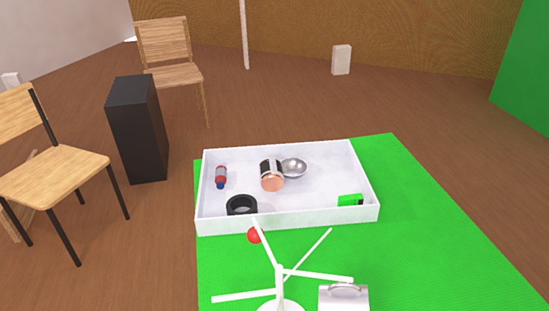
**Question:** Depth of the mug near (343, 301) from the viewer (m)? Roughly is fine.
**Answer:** 0.7 m.

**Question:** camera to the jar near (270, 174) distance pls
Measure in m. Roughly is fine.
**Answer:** Estimated at 1.3 m.

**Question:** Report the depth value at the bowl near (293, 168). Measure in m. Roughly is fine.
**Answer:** I'd say 1.4 m.

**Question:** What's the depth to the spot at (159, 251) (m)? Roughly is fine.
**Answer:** The depth is 2.0 m.

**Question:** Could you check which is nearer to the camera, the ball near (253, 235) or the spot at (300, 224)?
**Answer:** The ball near (253, 235).

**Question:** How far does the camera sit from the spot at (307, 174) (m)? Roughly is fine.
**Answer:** The spot at (307, 174) sits about 1.4 m away.

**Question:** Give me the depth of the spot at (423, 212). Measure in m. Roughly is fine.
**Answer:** Roughly 1.2 m.

